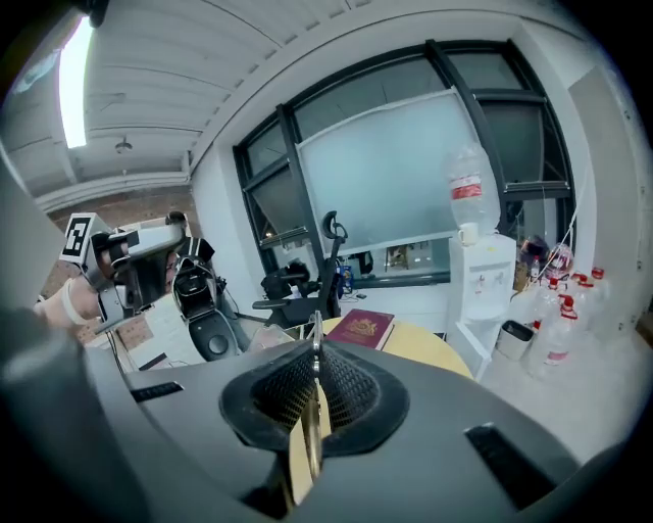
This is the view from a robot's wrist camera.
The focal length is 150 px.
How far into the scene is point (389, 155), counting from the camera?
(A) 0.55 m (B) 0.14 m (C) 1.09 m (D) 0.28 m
(C) 1.09 m
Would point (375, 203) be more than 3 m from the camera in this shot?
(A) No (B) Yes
(A) No
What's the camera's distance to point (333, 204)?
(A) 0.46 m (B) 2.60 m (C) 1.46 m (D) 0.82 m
(C) 1.46 m
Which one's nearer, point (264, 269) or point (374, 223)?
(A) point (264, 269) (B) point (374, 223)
(B) point (374, 223)
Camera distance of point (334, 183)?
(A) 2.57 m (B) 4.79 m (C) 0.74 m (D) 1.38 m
(D) 1.38 m
